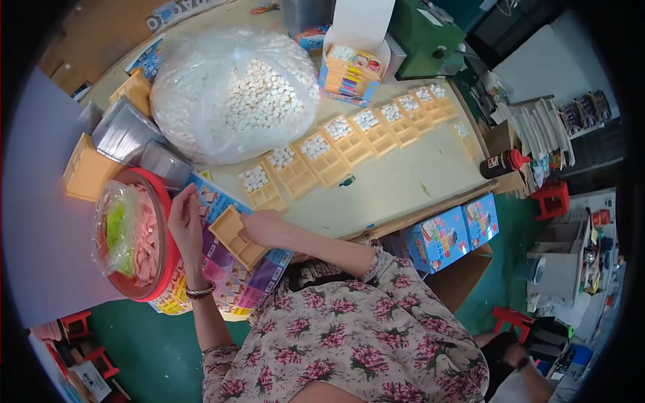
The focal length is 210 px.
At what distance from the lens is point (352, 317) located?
0.242 meters

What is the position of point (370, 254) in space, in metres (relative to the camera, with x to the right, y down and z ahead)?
(0.094, 0.082, 0.354)

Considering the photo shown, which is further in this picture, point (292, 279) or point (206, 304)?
point (292, 279)

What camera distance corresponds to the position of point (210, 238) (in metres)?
0.459

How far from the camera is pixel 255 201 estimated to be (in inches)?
18.83

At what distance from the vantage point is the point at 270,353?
0.719 ft

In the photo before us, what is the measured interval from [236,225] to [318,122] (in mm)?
334

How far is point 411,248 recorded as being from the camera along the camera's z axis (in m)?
0.553

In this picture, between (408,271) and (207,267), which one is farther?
(207,267)

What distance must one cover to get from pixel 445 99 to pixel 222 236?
803 millimetres

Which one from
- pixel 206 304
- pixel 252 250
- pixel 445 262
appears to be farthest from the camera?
pixel 445 262

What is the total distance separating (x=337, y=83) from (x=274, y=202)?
0.349 metres

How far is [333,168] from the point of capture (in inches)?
19.58

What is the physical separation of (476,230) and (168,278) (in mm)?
837

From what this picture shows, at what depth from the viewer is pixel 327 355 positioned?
0.191 m

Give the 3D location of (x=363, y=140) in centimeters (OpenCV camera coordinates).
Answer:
(11.9, -17.6, 50.5)

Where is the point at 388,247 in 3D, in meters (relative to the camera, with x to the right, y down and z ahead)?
(0.273, 0.150, 0.756)

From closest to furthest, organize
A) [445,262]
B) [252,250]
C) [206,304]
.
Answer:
1. [206,304]
2. [252,250]
3. [445,262]

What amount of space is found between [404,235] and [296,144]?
0.404 metres

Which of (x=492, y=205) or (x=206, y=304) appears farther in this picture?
(x=492, y=205)

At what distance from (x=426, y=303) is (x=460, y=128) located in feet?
1.975

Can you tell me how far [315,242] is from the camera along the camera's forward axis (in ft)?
1.180

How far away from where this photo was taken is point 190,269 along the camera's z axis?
0.953ft
